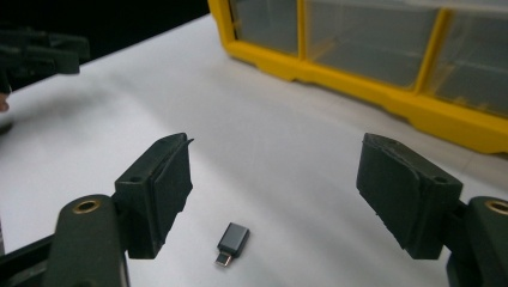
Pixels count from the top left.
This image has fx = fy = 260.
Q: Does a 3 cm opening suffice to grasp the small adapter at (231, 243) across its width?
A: Yes.
